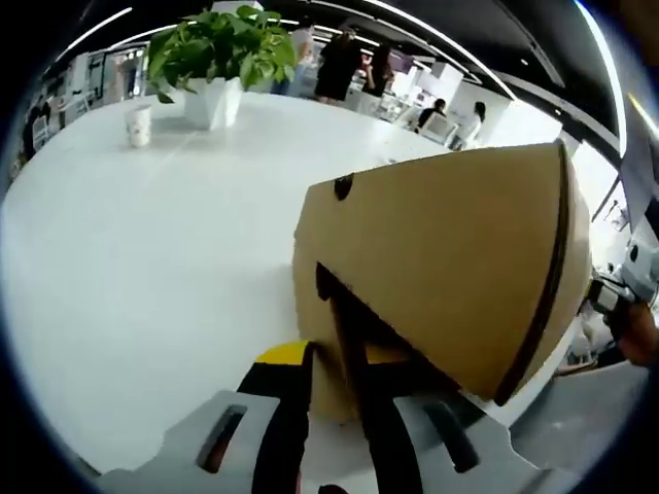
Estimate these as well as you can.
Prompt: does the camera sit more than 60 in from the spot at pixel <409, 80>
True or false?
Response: True.

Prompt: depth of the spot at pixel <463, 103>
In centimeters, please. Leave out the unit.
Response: 455.2

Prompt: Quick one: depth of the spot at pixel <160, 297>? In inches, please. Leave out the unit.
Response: 5.7

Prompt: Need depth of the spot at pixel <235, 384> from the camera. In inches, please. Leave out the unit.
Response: 4.9

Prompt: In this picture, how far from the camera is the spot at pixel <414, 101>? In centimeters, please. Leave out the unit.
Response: 308.8

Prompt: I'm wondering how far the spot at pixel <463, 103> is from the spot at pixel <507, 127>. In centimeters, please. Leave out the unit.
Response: 171.8

